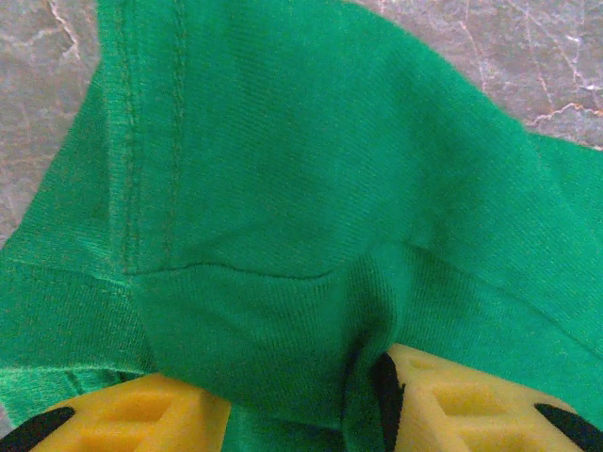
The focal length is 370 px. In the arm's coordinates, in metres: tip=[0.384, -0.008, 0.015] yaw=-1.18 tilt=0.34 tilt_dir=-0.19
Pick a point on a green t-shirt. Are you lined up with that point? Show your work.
Green t-shirt: pixel (283, 188)
Spot straight below the gripper: (301, 364)
Error right in the image ~ -0.004 m
Error up in the image ~ 0.045 m
Image right, in the arm's axes = (cos(yaw), sin(yaw)) = (cos(-1.18), sin(-1.18)) = (0.381, -0.925)
Image up, in the arm's axes = (-sin(yaw), cos(yaw)) = (0.925, 0.381)
Move = error right * image right + error up * image up = -0.004 * (0.381, -0.925) + 0.045 * (0.925, 0.381) = (0.040, 0.021) m
New position = tip + move = (0.384, -0.008) + (0.040, 0.021) = (0.424, 0.013) m
Length of the move = sqrt(0.040**2 + 0.021**2) = 0.045 m
Lined up (within 0.02 m)? 0.045 >= 0.02, so no
